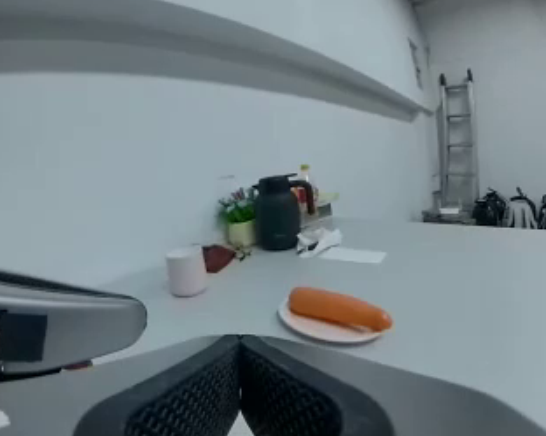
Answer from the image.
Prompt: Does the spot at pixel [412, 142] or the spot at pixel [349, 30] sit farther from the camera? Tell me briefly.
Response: The spot at pixel [412, 142], it's more distant.

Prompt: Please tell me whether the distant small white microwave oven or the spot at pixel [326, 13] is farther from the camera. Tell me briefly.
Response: I can't find the distant small white microwave oven in this picture.

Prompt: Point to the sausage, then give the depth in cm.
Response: [336, 309], 37.2 cm

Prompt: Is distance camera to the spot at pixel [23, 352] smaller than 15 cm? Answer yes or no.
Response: yes

